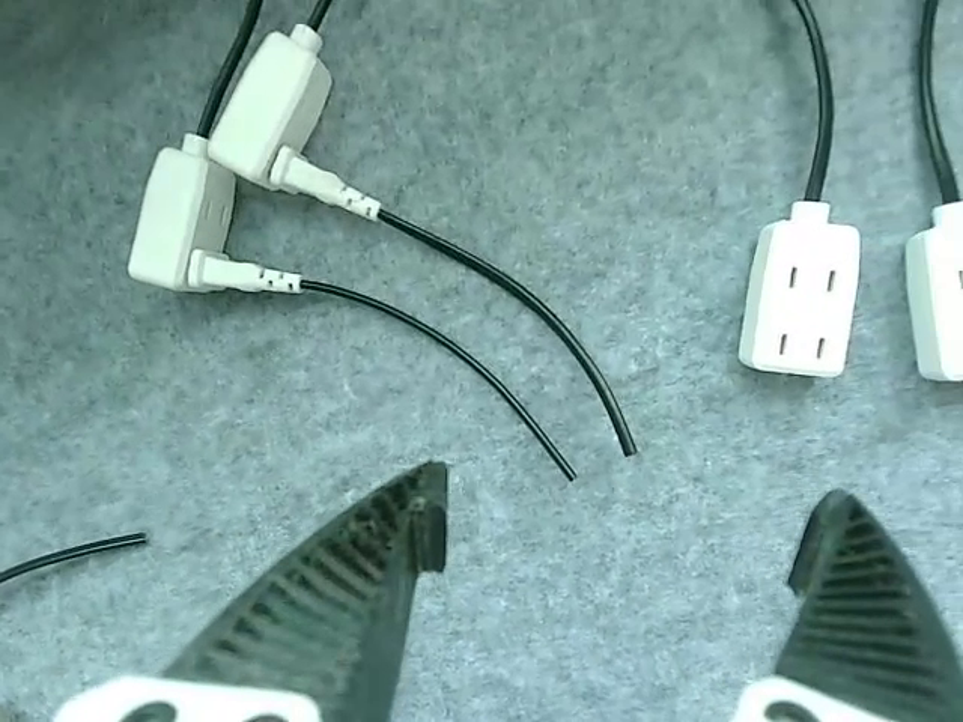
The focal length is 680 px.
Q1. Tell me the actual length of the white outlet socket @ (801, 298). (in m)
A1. Estimated 0.057 m.

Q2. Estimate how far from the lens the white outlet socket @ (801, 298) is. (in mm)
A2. Roughly 220 mm.

